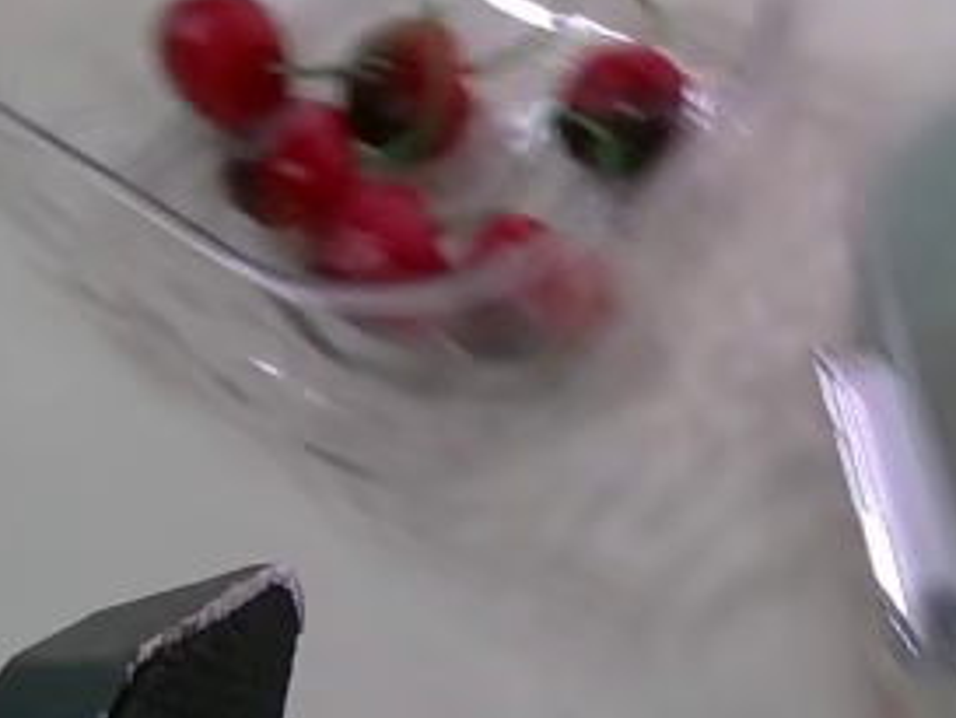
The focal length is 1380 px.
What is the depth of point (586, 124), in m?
0.297
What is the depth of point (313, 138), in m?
0.287
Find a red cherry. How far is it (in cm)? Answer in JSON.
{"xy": [215, 36], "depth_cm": 28.7}
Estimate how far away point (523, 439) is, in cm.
28.3
